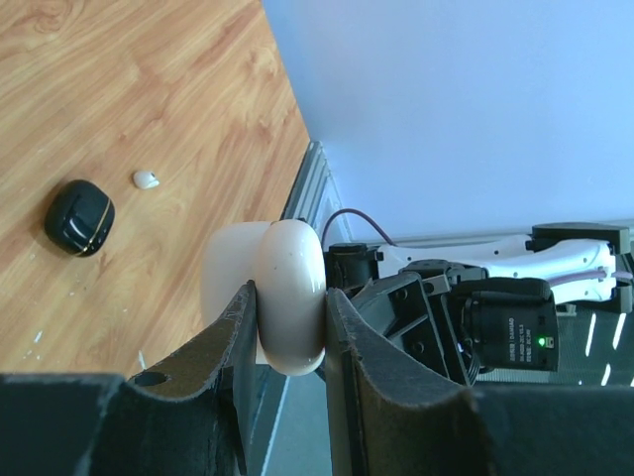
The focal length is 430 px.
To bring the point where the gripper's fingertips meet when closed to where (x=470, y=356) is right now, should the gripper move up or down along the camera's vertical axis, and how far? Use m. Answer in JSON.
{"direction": "down", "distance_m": 0.062}

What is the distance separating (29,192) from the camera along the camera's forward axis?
27.9 cm

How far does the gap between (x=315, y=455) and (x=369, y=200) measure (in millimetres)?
518

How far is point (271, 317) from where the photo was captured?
0.13 m

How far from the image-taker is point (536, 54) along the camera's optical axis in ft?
2.23

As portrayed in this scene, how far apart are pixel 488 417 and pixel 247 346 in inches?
3.04

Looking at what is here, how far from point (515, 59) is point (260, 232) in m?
0.69

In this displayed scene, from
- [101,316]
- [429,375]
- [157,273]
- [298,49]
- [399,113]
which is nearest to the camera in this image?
[429,375]

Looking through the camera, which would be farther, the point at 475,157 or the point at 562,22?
the point at 475,157

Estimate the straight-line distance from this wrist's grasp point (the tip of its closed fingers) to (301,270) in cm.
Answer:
1.8

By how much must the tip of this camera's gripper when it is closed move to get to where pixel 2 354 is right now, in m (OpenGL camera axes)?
(-0.187, -0.054, -0.105)

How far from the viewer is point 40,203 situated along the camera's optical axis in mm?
286

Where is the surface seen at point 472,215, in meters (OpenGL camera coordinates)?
(0.327, 0.047, -0.924)

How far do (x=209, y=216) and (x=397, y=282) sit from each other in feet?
1.03

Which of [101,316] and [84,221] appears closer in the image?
[84,221]

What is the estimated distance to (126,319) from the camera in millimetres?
353

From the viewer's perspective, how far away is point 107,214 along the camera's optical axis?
31.2 cm

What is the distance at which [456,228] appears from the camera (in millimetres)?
959

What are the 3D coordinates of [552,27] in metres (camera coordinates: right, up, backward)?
(0.347, 0.312, -0.648)

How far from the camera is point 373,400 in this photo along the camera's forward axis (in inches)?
2.49

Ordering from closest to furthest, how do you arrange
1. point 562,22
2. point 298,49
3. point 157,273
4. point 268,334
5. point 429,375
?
point 429,375 < point 268,334 < point 157,273 < point 562,22 < point 298,49

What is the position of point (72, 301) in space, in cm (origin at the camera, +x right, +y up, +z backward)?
(-17.9, -4.7, -30.4)

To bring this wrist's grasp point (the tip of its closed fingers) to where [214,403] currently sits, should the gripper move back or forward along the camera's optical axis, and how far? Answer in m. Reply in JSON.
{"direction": "back", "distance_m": 0.093}

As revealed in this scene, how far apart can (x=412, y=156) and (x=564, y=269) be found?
17.91 inches

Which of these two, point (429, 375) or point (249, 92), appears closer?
point (429, 375)

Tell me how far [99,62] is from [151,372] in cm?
35.4

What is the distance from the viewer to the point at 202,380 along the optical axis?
0.07 meters
